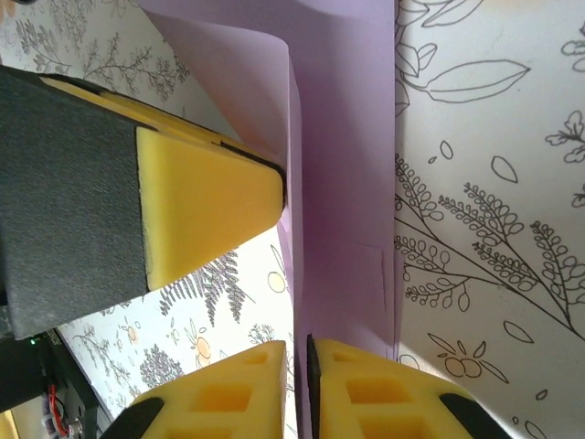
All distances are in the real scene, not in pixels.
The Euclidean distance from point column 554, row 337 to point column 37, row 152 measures 11cm.
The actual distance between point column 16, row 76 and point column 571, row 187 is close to 11cm.
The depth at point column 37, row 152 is 7cm.
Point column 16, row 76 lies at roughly 7cm from the camera.
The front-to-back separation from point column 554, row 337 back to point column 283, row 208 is 3cm.
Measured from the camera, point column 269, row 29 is 11cm away.
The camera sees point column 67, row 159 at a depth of 7cm.
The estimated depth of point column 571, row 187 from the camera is 7cm.
